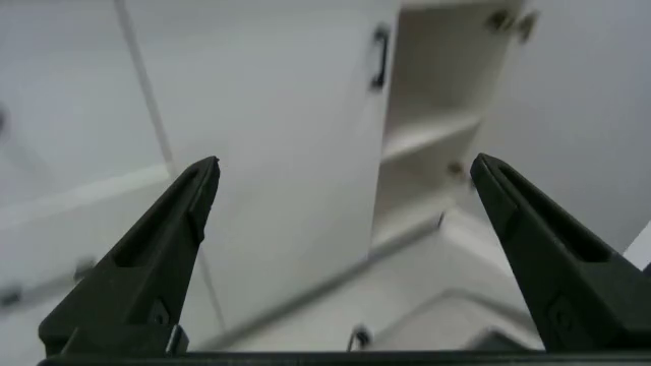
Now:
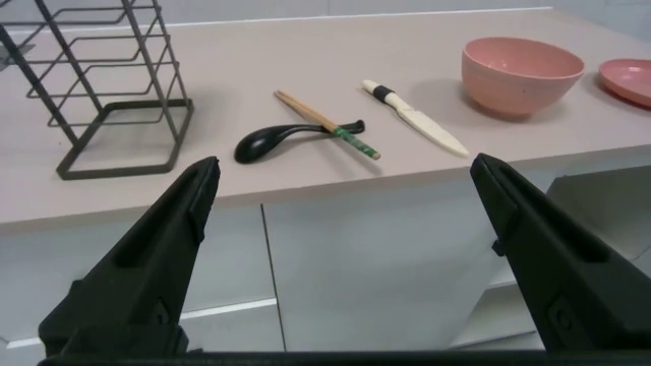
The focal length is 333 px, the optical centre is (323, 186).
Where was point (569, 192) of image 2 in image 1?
[428, 91]
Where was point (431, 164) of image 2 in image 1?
out of view
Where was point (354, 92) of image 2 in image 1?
out of view
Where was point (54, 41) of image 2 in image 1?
out of view
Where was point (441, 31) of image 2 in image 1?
out of view
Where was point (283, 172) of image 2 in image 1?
out of view
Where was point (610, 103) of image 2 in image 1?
out of view
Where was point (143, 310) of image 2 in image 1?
on the gripper
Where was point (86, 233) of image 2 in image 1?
out of view
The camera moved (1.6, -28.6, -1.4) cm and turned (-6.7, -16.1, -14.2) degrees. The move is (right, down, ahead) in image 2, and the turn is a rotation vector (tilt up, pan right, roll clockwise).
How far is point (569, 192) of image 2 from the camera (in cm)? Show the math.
In image 1: (428, 91)
Lens distortion: small
Corrected for the turn = (428, 91) rotated by (6.7, 16.1, 14.2) degrees = (582, 76)
Shift in y = 76 - 192 = -116 px
Pixels from centre = 76 - 186 = -110 px
Depth = (focal length * move down - pixels from centre * move ahead) / shift = (333 * (-28.6) - (-110) * (-1.4)) / (-116) = (-9523.8 - 154) / (-116) = -9677.8 / (-116) = 83.4 cm
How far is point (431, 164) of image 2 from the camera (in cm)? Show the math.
In image 1: out of view, so can't triangulate
Estimated depth ~ 36.9 cm
